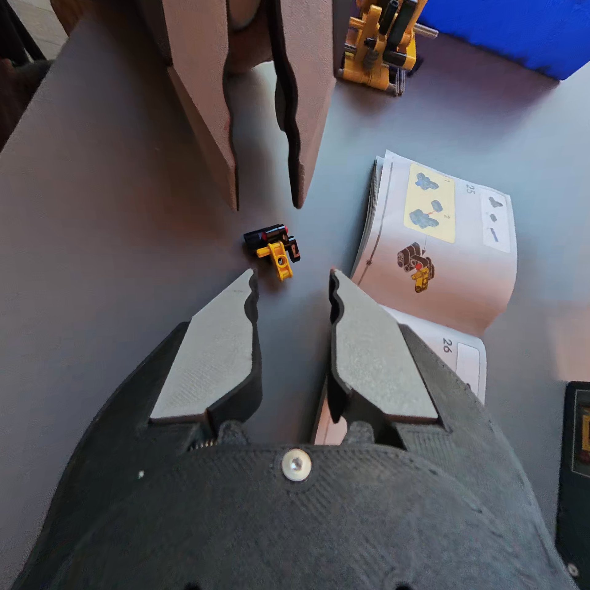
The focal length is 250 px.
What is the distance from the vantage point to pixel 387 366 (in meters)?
0.077

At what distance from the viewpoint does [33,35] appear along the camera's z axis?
3.097 feet

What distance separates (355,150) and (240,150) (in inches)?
3.50

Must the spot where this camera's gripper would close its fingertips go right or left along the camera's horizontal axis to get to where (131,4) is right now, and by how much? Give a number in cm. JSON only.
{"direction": "left", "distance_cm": 12.3}

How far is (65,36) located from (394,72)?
1483 millimetres

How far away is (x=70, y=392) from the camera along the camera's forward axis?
12.0 cm

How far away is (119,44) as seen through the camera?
0.176m

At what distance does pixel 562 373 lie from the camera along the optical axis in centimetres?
18.0

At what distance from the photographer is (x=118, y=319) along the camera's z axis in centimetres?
13.3

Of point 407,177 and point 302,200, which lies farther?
point 407,177

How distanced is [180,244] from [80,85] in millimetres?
129

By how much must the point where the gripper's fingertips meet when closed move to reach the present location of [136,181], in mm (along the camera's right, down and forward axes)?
(-98, -57, 1)

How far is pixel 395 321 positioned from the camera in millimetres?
95

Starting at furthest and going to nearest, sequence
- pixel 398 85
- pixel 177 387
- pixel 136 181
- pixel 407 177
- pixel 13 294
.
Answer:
pixel 398 85, pixel 407 177, pixel 136 181, pixel 13 294, pixel 177 387

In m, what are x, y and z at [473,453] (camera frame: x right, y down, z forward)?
(0.040, 0.036, 0.056)

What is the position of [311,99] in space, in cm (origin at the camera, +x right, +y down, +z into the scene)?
(0.8, -9.7, 12.3)

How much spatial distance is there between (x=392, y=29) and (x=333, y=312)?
0.218m

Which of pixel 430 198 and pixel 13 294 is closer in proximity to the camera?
pixel 13 294

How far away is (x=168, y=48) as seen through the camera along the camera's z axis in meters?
0.101

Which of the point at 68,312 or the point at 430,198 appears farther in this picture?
the point at 430,198

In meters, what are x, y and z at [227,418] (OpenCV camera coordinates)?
(-0.018, 0.033, 0.067)

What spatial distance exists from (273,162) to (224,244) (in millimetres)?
74

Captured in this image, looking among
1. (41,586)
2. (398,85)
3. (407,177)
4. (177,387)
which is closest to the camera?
(41,586)

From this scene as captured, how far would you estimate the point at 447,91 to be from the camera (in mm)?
237

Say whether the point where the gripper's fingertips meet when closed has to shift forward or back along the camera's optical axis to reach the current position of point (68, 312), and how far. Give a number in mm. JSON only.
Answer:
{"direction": "back", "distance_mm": 24}

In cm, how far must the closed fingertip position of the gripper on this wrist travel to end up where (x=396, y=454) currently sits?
11.4

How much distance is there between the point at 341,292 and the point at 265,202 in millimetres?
93
